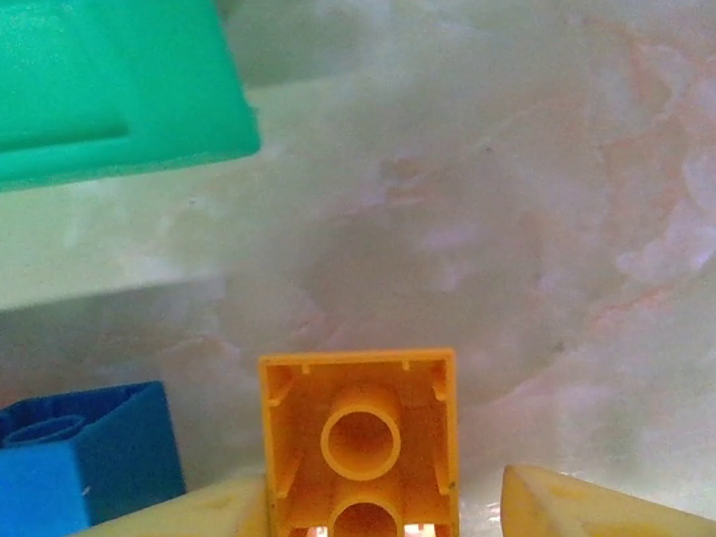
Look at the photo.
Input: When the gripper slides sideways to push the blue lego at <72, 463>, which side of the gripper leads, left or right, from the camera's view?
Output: left
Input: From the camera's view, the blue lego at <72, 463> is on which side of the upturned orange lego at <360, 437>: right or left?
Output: left
